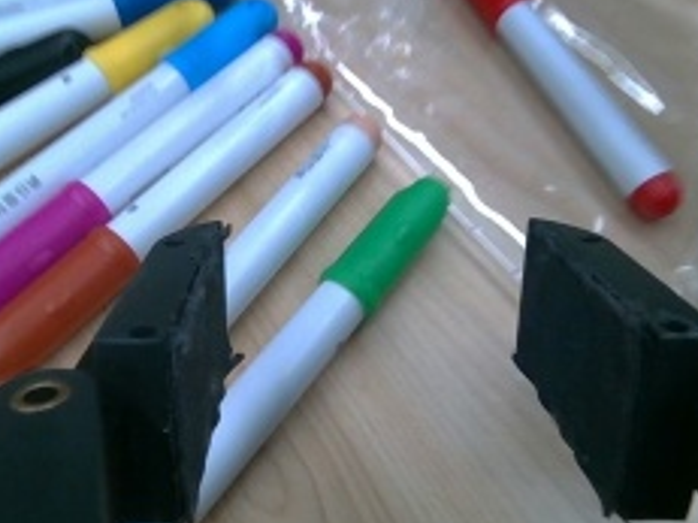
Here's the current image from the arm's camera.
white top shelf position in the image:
White top shelf not found.
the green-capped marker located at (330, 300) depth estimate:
17.0 cm.
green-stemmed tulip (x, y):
Not in frame.
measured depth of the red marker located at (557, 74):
21.8 cm.
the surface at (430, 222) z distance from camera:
18.9 cm.
